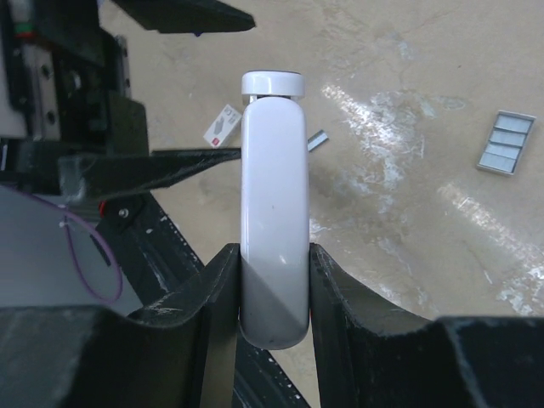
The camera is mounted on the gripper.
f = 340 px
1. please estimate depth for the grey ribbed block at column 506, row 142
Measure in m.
It's about 0.299m away.
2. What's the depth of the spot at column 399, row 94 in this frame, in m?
Around 0.350m.
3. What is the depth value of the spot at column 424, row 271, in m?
I'd say 0.325m.
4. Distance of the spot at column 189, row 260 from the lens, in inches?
Its depth is about 17.5in.
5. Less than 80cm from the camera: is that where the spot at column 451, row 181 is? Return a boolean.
true
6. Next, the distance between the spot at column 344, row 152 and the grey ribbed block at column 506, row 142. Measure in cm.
I get 15.0cm.
